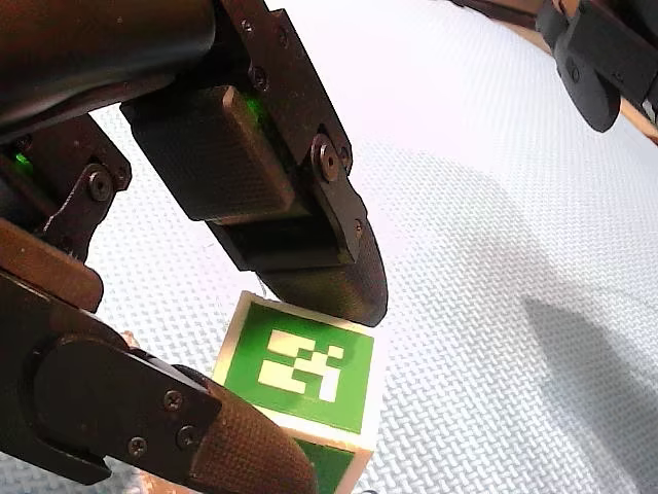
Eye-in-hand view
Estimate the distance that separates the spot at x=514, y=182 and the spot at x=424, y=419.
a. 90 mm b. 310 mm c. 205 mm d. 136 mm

c.

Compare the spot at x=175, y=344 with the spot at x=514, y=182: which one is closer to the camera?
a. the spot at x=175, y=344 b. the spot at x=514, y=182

a.

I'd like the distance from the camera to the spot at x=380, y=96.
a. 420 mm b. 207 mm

a.

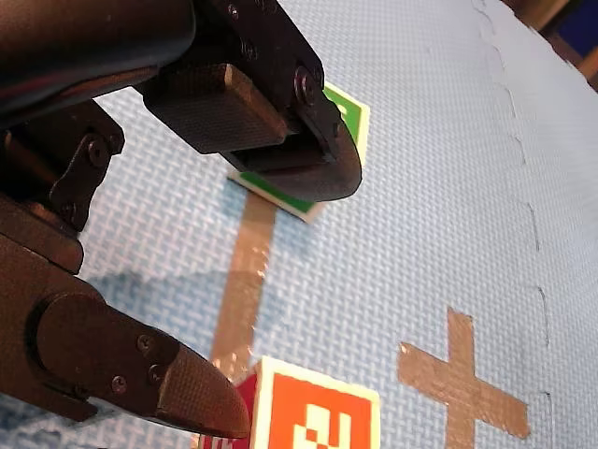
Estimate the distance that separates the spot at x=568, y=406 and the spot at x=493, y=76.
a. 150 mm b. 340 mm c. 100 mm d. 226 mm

d.

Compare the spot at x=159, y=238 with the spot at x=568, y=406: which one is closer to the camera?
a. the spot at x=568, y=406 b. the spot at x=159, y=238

b.

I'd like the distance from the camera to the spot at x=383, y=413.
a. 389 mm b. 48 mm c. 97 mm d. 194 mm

d.

